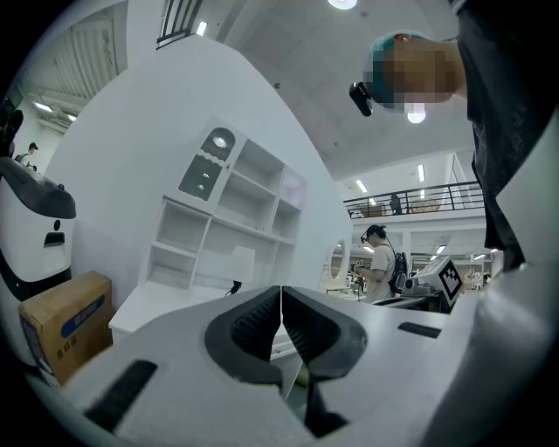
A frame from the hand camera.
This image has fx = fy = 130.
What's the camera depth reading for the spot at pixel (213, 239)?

92.6 cm.

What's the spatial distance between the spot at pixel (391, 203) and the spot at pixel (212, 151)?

486.1 cm.

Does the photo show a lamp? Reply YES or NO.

YES.

